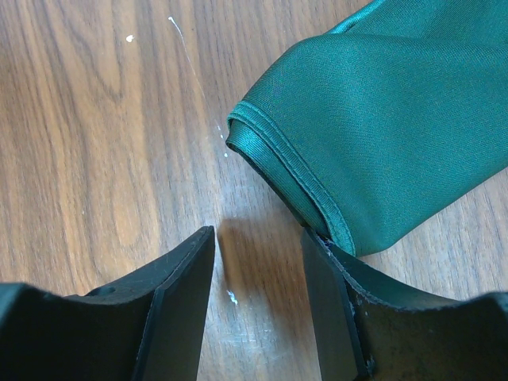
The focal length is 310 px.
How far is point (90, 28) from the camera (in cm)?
17.6
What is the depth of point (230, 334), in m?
0.16
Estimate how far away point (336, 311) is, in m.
0.08
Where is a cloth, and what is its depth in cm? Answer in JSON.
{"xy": [376, 121], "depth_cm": 12.2}
